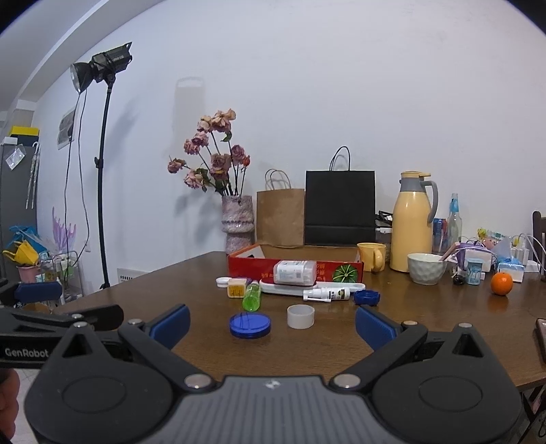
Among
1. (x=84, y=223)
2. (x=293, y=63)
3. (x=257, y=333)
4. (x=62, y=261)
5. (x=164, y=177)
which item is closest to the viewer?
(x=257, y=333)

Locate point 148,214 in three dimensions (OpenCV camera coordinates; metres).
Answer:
(-0.680, -0.169, 1.251)

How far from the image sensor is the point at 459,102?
72.3 centimetres

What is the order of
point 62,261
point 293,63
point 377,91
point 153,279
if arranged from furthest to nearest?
point 62,261
point 293,63
point 377,91
point 153,279

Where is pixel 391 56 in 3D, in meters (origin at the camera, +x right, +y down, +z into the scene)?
(0.505, -0.819, 0.779)

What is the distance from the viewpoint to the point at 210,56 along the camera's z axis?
102.0cm

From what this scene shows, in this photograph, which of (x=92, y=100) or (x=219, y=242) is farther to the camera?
(x=92, y=100)

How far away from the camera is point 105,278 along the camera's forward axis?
3.177 ft

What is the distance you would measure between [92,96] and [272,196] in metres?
1.733

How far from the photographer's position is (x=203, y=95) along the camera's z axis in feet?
3.478

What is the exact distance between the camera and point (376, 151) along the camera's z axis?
881 mm

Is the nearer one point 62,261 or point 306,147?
point 306,147

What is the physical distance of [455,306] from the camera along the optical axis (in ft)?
1.378

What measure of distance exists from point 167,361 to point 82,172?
6.620 feet

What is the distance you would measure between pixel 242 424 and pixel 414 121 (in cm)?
109.2

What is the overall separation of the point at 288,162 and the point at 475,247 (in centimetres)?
76.3

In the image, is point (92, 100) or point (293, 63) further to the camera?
point (92, 100)

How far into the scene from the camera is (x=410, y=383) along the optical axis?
0.165 feet

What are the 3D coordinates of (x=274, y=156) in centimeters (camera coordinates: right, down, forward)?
(0.0, -37.0, 100.6)

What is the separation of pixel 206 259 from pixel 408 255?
2.292 feet

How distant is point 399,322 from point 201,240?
978 millimetres

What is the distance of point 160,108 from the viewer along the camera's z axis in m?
1.143

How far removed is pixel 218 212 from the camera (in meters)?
1.122
